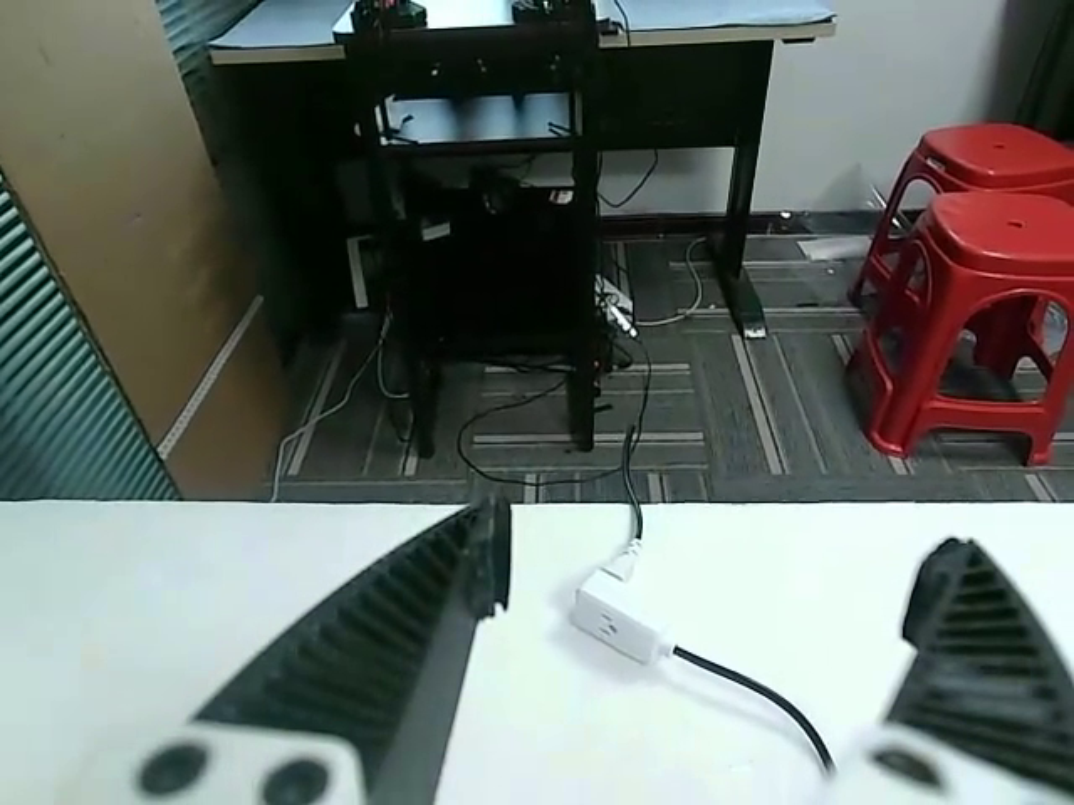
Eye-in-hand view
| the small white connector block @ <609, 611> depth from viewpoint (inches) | 15 |
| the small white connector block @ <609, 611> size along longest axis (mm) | 53 |
